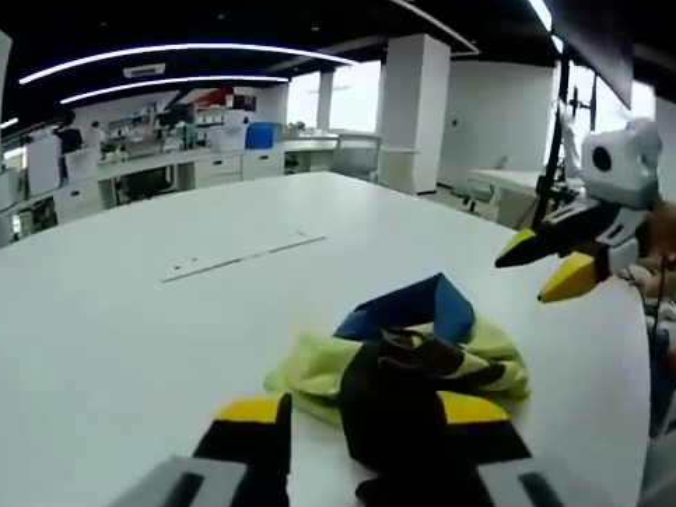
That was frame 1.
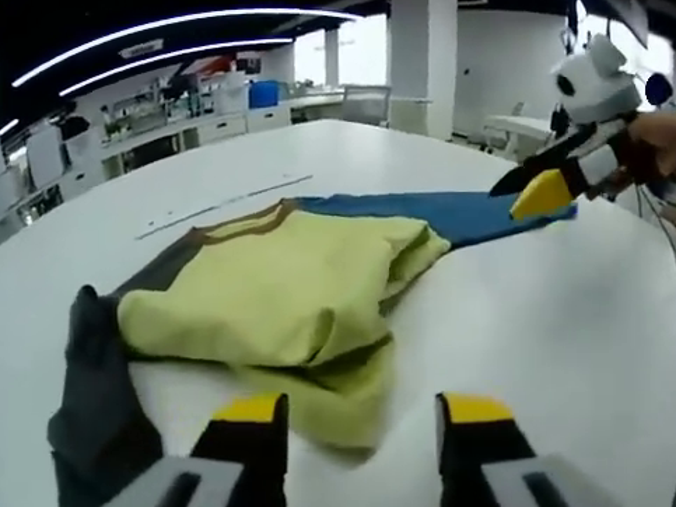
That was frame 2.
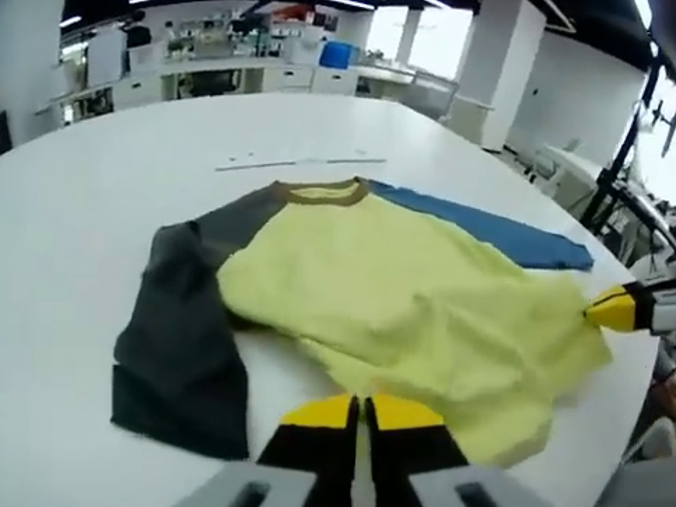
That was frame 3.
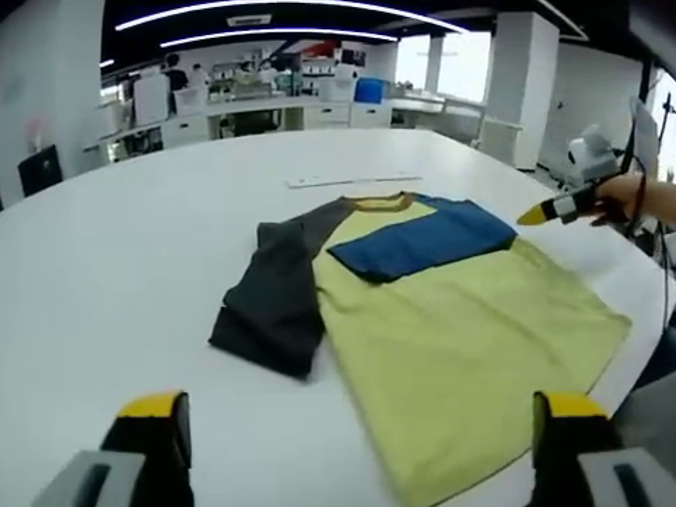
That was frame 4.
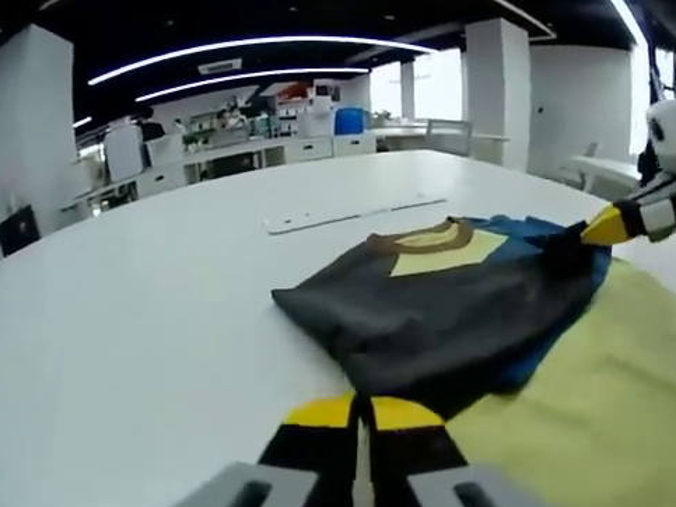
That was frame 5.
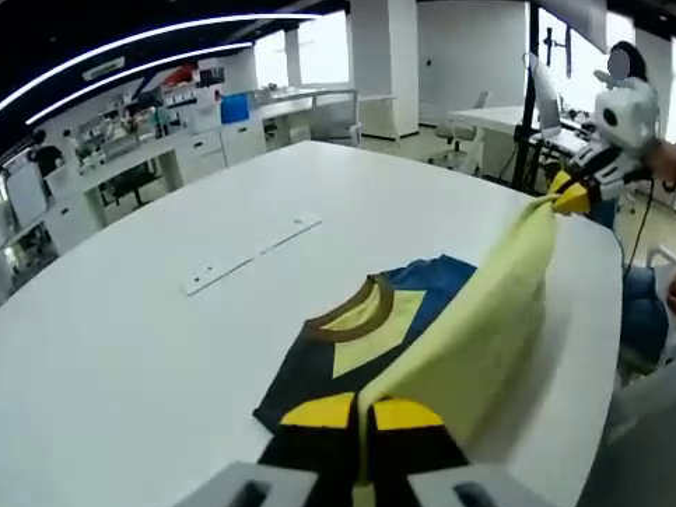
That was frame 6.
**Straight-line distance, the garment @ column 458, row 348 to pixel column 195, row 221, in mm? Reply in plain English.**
The distance is about 693 mm.

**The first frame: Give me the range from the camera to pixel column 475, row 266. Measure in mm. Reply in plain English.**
That's 459 mm.

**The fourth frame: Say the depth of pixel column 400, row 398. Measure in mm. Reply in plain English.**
I'd estimate 207 mm.

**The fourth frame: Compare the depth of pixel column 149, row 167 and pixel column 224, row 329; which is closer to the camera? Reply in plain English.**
pixel column 224, row 329

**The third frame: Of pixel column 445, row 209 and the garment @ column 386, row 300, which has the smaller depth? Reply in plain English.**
Should be the garment @ column 386, row 300.

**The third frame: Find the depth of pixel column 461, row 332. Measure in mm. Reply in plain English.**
Maybe 202 mm.

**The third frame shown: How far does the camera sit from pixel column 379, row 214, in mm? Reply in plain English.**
368 mm, roughly.

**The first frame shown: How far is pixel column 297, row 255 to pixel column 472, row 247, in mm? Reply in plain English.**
They're about 336 mm apart.

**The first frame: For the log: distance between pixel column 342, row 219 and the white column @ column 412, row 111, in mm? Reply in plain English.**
They're about 3982 mm apart.

